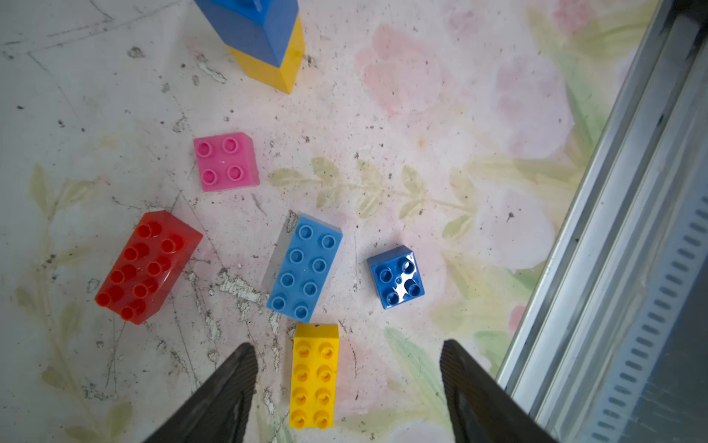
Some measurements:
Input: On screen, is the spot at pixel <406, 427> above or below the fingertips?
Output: below
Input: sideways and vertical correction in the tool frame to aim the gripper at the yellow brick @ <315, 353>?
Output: left by 2cm, down by 7cm
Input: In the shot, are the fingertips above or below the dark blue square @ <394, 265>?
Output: below
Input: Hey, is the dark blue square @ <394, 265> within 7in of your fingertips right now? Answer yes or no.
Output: yes
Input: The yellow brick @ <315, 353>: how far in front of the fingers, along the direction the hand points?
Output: about 5cm
